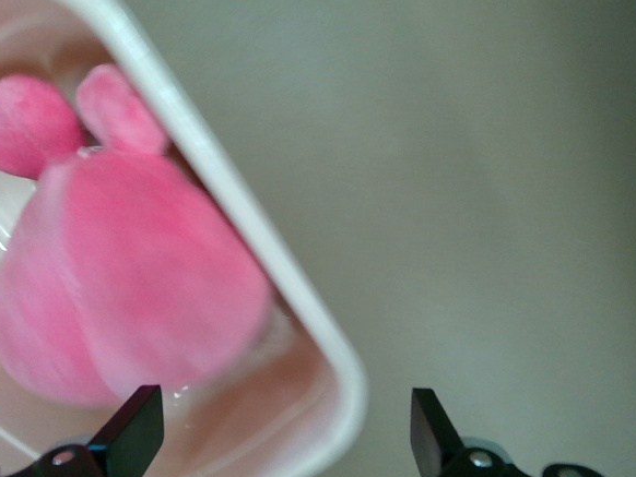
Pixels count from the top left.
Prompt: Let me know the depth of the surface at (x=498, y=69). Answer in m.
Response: Its depth is about 0.373 metres.

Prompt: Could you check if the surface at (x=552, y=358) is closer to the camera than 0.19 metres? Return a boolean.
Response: false

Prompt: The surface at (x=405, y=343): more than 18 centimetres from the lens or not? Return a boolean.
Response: true

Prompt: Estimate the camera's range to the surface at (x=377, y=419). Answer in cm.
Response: Estimated at 44.0 centimetres.

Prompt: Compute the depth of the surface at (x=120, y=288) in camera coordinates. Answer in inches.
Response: I'd estimate 9.1 inches.

